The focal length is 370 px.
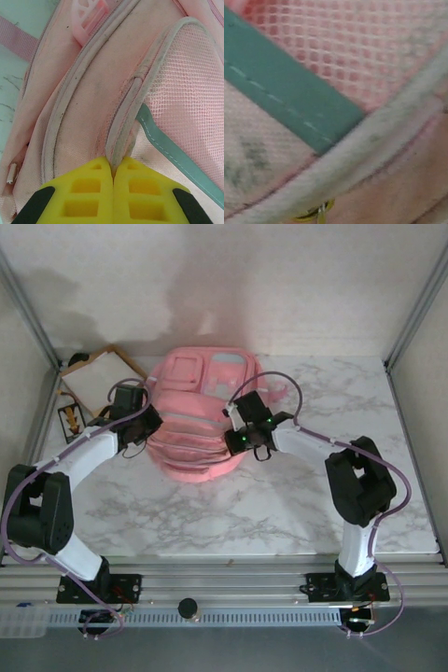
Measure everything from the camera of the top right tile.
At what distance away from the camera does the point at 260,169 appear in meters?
0.070

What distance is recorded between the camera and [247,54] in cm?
7.0

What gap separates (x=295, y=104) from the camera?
68 mm

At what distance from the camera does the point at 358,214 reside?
0.087 m

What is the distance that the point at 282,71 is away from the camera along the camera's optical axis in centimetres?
6.9

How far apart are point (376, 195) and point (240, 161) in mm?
33

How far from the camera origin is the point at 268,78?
6.9 centimetres

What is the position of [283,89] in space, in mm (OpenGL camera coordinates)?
(-10, 4, -69)

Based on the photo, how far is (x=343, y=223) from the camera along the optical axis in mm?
87

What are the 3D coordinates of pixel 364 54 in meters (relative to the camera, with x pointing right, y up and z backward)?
(0.005, 0.010, -0.068)

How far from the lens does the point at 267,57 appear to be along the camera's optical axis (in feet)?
0.228

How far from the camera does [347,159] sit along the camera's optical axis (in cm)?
6.7

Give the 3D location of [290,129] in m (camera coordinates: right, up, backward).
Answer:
(-0.008, -0.003, -0.068)
